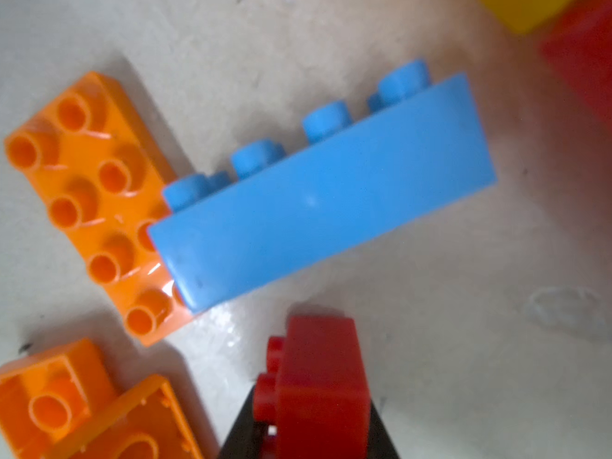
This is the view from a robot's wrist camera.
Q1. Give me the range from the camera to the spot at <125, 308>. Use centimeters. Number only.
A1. 8.9

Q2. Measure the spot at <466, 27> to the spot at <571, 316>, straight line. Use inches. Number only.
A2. 3.2

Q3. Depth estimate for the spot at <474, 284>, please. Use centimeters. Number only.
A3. 9.2

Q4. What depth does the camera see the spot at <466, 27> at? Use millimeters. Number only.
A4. 79

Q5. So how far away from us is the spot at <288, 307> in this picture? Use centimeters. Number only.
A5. 9.7

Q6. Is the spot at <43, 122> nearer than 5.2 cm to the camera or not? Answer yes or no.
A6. No

